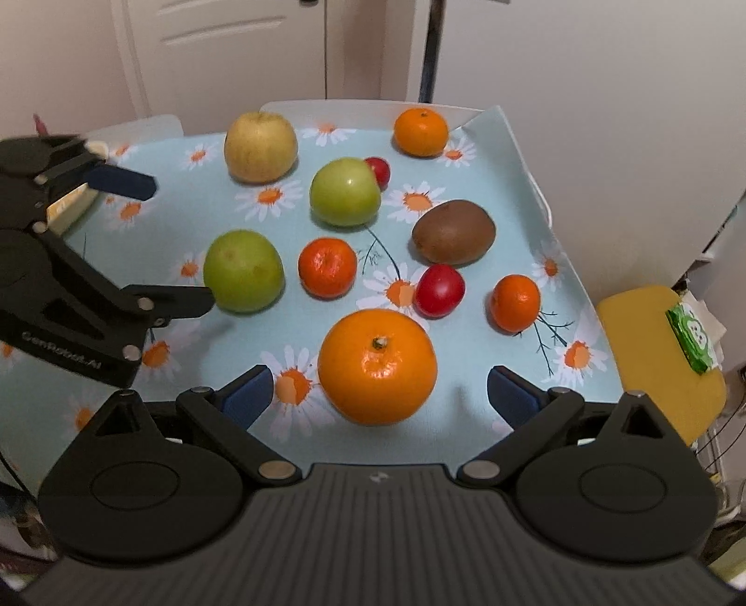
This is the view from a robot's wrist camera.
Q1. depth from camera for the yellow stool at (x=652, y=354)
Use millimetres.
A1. 583 mm

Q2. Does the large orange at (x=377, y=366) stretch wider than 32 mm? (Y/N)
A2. Y

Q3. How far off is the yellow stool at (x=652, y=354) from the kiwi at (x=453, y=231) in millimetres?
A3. 684 mm

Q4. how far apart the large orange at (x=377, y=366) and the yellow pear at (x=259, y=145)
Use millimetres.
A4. 226 mm

